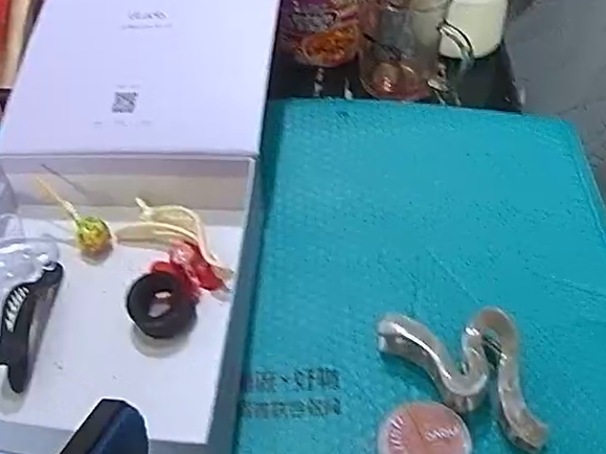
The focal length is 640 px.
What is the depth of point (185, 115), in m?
0.463
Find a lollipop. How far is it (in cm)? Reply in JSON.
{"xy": [90, 235], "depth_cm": 44.0}
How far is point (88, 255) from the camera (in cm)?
45.5
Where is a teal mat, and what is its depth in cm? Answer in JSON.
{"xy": [441, 188], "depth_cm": 51.5}
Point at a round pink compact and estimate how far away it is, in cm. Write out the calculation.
Pixel: (425, 445)
Edges: (378, 452), (468, 430)
Apparent span = sqrt((468 - 378)^2 + (452 - 430)^2) = 93 px
Physical span: about 5.6 cm
Depth = focal length * physical span / apparent span = 640 * 5.6 / 93 = 38.5 cm
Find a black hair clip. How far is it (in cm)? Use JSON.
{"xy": [22, 330], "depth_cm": 37.5}
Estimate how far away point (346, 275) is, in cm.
46.0
